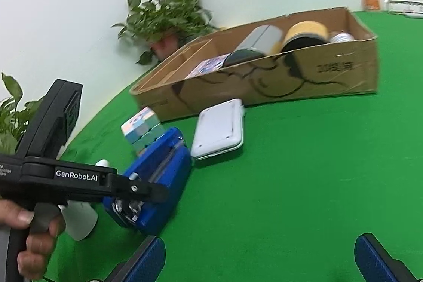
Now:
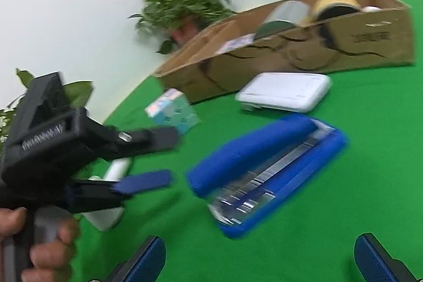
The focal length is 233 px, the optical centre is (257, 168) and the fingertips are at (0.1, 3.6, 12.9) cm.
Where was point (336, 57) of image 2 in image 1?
[300, 85]
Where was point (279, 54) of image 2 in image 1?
[247, 81]
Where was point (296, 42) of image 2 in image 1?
[263, 70]
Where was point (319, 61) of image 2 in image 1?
[284, 89]
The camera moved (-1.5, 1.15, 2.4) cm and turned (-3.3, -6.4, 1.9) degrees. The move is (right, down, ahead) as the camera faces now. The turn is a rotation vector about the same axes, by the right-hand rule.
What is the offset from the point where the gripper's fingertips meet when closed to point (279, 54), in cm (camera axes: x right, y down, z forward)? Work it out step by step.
Same point in image 1: (247, 81)
Lens distortion: too large to triangulate
Estimated depth ≈ 29.9 cm
Right of the camera ≈ 3.1 cm
Down from the camera ≈ -16.2 cm
Offset = (right, down, depth) - fingertips = (3.1, -16.2, 29.9) - (0.1, 3.6, 12.9) = (3.0, -19.8, 17.0) cm
Between the fingers? no
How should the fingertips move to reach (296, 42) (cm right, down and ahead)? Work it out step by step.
Same point in image 1: (263, 70)
Lens distortion: too large to triangulate
Estimated depth ≈ 27.9 cm
Right of the camera ≈ 5.2 cm
Down from the camera ≈ -17.1 cm
Offset = (right, down, depth) - fingertips = (5.2, -17.1, 27.9) - (0.1, 3.6, 12.9) = (5.1, -20.7, 15.0) cm
Between the fingers? no
